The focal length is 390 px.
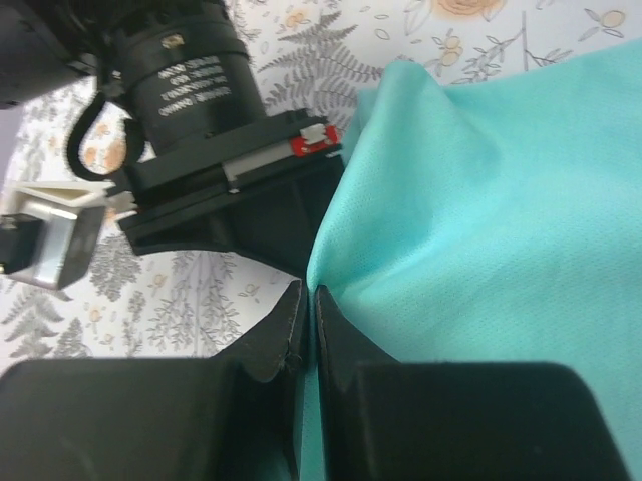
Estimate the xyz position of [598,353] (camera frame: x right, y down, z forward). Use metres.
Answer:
(0.102, 0.039, 0.139)

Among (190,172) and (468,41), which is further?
(468,41)

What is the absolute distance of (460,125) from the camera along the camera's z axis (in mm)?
179

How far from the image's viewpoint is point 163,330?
0.913ft

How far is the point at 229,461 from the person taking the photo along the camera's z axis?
0.032m

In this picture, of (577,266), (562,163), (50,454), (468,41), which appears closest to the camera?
(50,454)

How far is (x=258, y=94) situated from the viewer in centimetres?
17.9

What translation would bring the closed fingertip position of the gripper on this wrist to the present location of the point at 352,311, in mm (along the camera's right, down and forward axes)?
(17, 8, 3)

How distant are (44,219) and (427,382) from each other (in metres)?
0.186

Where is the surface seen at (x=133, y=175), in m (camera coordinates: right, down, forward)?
(-0.069, -0.026, 0.150)

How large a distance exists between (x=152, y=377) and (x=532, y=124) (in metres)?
0.201

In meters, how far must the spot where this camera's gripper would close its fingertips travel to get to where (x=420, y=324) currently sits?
0.044

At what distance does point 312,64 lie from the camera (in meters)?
0.269

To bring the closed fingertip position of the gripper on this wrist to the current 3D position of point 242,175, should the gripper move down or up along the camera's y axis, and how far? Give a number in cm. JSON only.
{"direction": "up", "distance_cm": 4.6}

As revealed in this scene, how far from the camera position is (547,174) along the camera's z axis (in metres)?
0.163

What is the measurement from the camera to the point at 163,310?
11.11 inches

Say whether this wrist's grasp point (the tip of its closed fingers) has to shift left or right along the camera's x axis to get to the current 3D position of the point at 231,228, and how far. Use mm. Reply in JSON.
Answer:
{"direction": "left", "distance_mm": 36}

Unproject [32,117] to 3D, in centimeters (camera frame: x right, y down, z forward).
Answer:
(-30.6, -13.8, 42.3)

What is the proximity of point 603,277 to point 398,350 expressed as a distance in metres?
0.077

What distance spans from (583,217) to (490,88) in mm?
92

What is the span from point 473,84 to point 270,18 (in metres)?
0.171

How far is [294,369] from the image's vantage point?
0.242 feet

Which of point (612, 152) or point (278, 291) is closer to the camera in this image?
point (612, 152)

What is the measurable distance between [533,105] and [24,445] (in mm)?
219

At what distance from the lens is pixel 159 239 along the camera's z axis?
170 millimetres

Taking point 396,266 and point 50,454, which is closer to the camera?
point 50,454

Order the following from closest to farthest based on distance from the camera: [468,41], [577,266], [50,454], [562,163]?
[50,454] < [577,266] < [562,163] < [468,41]
